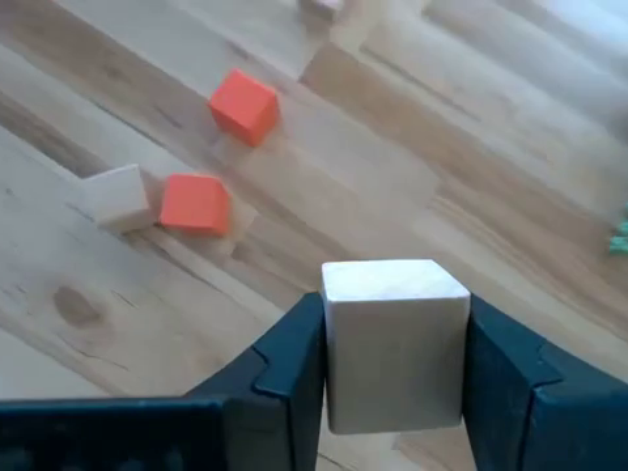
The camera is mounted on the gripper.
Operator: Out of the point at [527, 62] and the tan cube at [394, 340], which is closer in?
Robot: the tan cube at [394, 340]
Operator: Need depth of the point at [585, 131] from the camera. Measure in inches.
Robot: 11 inches
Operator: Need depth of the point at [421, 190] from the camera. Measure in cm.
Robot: 28 centimetres
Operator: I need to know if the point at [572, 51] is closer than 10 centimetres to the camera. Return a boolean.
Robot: false
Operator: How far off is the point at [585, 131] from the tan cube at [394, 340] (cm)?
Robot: 28 centimetres
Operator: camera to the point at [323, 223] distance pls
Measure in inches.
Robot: 11 inches
